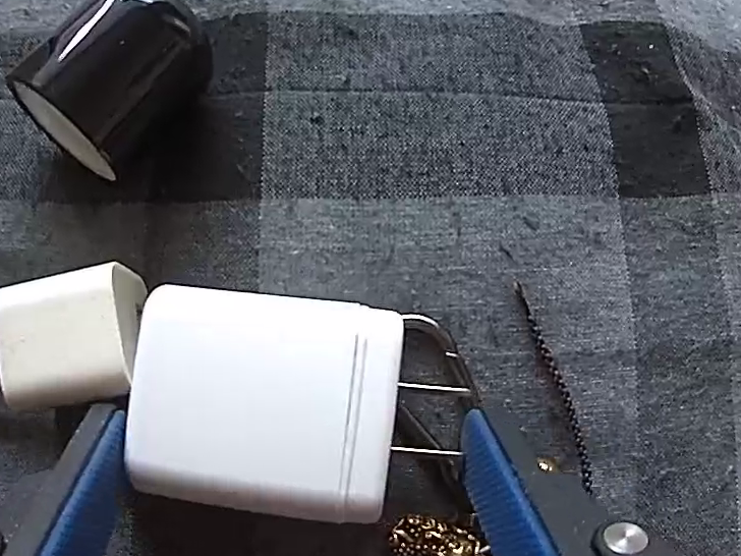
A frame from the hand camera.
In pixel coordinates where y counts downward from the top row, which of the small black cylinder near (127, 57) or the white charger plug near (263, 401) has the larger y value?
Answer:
the white charger plug
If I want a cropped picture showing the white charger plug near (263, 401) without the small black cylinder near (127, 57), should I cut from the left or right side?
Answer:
left
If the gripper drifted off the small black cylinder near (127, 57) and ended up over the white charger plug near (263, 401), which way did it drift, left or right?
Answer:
right
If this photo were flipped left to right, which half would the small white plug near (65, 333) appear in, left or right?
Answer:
right
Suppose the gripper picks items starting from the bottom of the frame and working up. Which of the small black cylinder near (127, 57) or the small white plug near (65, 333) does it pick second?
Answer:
the small black cylinder
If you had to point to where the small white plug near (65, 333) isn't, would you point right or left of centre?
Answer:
right
